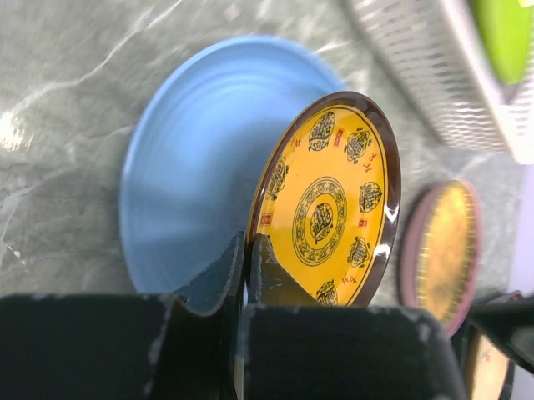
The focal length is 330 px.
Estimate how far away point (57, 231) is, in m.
0.15
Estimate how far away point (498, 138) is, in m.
0.33
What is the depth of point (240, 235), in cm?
13.9
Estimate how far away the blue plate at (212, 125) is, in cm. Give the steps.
True size ≈ 15.7 cm
Edge pixels: (127, 264), (285, 41)
Apparent size = sqrt((285 - 127)^2 + (264 - 41)^2) = 273 px
Distance from the camera = focal length * true size / apparent size = 330 * 15.7 / 273 = 19.0 cm
